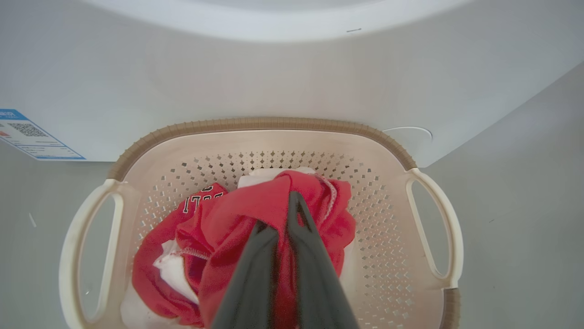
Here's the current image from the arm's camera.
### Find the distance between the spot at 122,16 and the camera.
15.1 centimetres

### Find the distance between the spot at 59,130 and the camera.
26.2 centimetres

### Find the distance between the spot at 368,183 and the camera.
24.3 centimetres

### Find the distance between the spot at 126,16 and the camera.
15.1 centimetres

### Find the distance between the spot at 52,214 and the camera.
29.1 centimetres

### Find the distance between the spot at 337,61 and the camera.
20.5 centimetres

